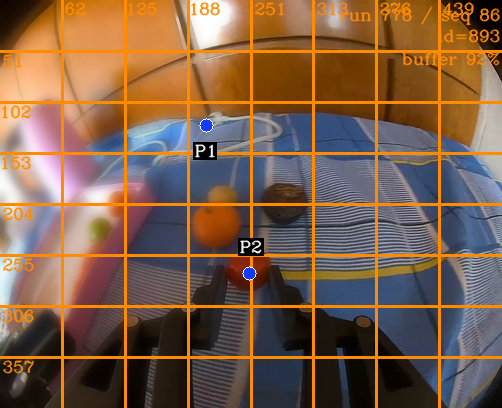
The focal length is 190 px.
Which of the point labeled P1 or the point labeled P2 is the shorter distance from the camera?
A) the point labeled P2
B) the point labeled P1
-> A)
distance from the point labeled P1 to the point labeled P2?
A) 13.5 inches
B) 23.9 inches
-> A)
